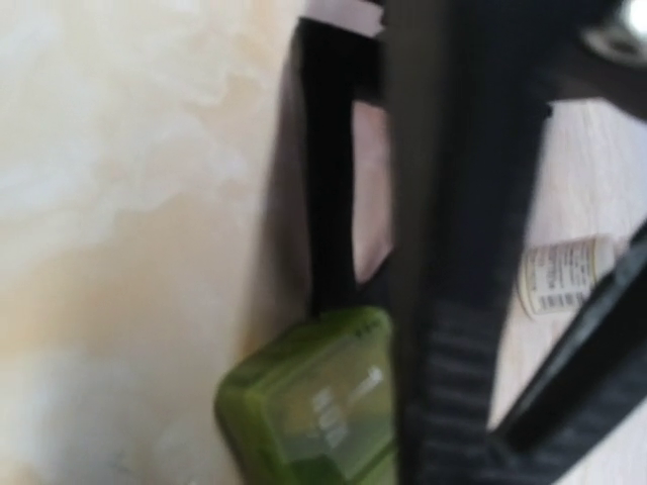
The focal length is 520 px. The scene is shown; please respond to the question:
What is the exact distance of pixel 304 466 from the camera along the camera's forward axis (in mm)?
88

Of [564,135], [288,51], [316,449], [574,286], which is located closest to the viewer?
[316,449]

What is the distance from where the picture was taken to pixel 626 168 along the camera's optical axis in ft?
1.358

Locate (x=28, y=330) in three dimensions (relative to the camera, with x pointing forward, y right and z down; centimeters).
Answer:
(8.2, -5.1, 1.5)

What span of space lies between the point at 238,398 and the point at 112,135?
0.058m

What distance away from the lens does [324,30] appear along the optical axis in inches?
4.50

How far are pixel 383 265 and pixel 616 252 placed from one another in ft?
0.379

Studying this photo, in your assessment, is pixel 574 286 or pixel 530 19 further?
pixel 574 286

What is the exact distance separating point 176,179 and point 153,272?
21 millimetres

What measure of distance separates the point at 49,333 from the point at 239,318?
0.138 feet

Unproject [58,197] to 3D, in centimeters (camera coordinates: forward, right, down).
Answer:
(9.0, -4.9, -0.8)

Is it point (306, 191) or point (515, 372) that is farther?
point (515, 372)

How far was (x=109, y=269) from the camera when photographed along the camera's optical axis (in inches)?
3.73

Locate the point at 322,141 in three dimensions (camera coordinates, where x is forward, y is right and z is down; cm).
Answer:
(11.8, 0.1, -2.3)

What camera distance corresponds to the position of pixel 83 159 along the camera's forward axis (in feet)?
0.309

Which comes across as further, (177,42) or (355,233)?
(355,233)

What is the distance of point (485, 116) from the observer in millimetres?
38

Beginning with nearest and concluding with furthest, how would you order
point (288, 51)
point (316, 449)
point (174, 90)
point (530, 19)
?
1. point (530, 19)
2. point (316, 449)
3. point (174, 90)
4. point (288, 51)

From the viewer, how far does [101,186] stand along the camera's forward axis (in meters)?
0.096

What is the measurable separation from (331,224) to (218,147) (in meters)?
0.032

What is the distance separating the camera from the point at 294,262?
0.128 meters

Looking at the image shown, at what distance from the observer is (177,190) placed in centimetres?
10.8

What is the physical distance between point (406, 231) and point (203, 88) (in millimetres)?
84
